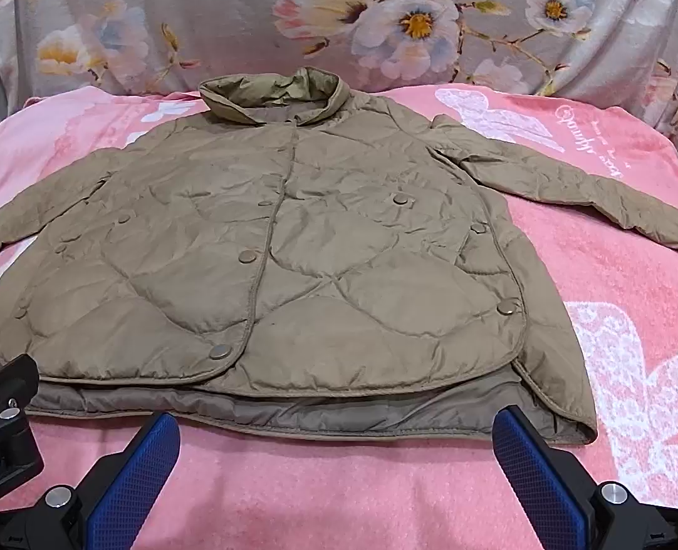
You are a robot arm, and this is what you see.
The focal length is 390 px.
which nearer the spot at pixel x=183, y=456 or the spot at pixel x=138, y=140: the spot at pixel x=183, y=456
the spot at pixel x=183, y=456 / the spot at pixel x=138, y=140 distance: 53.8 centimetres
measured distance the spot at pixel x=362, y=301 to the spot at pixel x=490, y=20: 71.4 centimetres
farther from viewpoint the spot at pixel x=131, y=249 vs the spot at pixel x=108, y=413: the spot at pixel x=131, y=249
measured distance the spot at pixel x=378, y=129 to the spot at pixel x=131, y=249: 36.4 centimetres
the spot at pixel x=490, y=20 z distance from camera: 61.8 centimetres
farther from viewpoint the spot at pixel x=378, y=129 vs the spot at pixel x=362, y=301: the spot at pixel x=378, y=129
